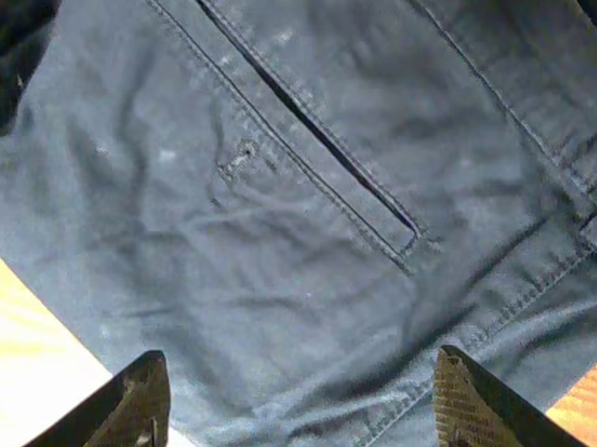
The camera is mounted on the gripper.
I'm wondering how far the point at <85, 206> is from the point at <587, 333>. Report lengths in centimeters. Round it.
24 cm
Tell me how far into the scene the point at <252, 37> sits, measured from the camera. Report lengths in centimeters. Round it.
20 cm
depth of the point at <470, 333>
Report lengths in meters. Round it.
0.21 m
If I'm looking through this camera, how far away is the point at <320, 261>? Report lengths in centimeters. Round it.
22 cm
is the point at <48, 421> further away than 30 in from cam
No
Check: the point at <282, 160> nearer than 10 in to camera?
Yes
